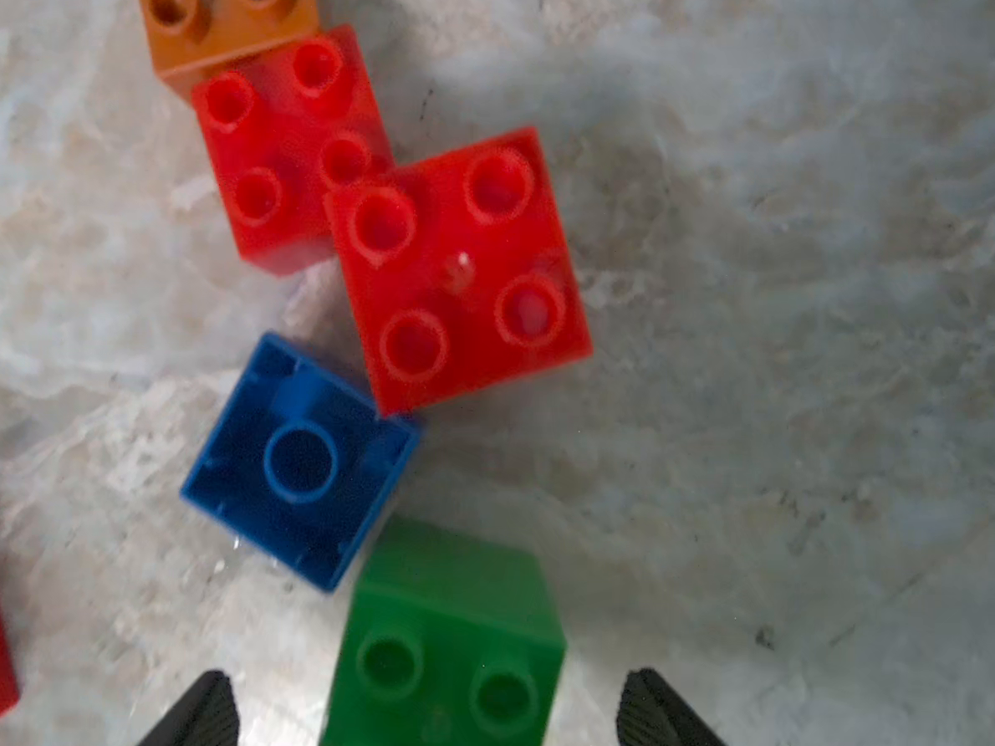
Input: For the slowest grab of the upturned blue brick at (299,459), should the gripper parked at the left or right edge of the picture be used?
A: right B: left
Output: A
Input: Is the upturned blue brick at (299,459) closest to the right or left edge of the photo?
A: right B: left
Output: B
